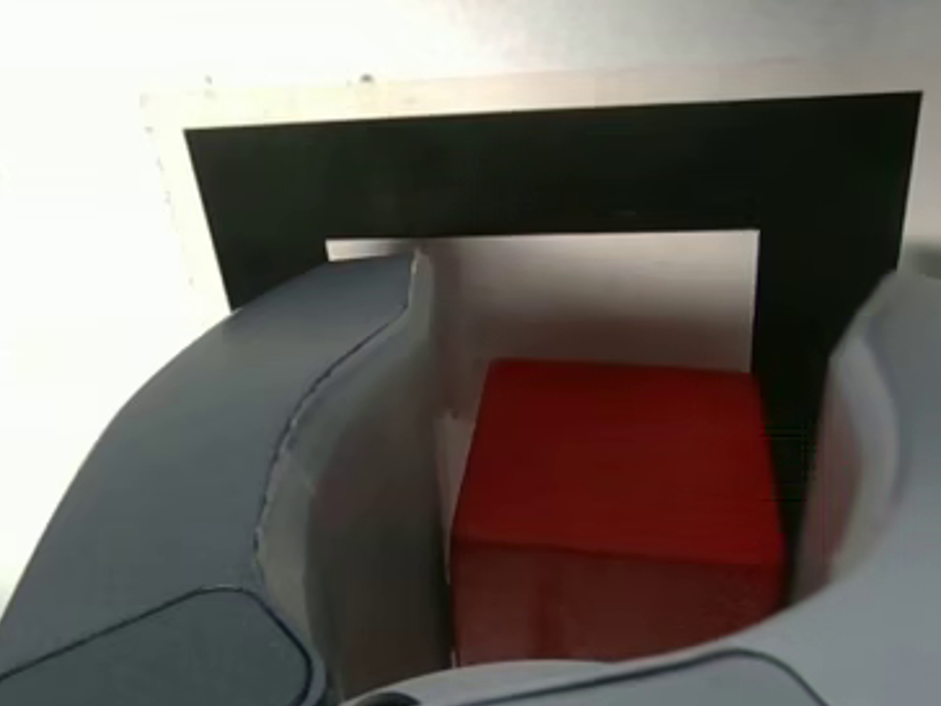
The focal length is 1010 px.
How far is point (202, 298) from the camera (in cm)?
16.0
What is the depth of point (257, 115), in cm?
14.1
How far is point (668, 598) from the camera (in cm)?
12.1
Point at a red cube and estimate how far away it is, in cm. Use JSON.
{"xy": [616, 526], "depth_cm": 12.3}
